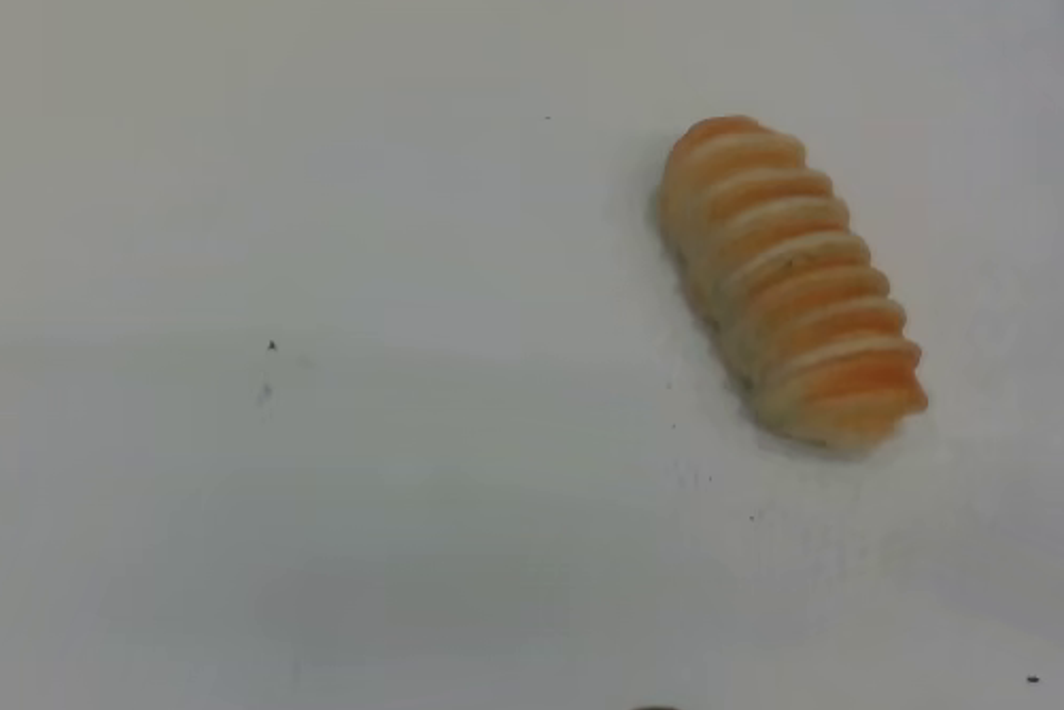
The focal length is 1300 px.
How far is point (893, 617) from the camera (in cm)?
46.0
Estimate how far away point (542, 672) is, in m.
0.45
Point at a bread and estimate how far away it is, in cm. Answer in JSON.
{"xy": [782, 283], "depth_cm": 47.2}
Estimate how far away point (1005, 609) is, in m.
0.46
